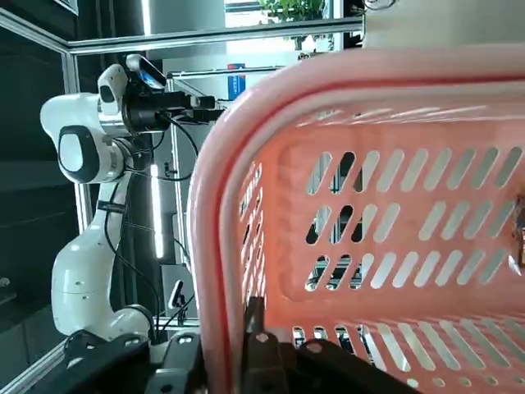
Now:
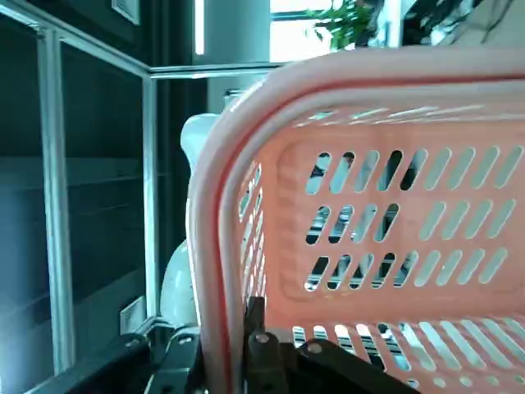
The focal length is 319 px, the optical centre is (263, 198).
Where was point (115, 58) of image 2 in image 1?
[14, 26]
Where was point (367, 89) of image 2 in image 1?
moved
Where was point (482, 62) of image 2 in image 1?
moved
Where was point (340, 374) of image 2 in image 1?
on the gripper
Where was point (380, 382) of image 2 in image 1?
on the gripper
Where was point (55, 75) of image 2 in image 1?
out of view
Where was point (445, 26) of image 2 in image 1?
out of view
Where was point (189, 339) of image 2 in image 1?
on the gripper
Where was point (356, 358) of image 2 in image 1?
on the gripper
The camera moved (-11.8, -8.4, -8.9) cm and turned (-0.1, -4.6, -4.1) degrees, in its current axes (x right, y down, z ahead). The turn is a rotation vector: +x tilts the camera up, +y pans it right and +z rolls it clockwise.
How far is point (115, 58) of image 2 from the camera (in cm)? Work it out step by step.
In image 1: (14, 26)
Lens distortion: small
Without the rotation = (14, 26) rotated by (0.1, 4.6, 4.1) degrees = (65, 19)
Shift in x = 65 - 115 = -50 px
Pixels from centre = 65 - 263 = -198 px
Depth = (focal length * move right - pixels from centre * move ahead) / shift = (319 * (-11.8) - (-198) * (-8.9)) / (-50) = (-3764.2 - 1762.2) / (-50) = -5526.4 / (-50) = 110.5 cm
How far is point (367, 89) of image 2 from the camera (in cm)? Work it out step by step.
In image 1: it moved, so can't triangulate
Estimated depth: about 8.9 cm
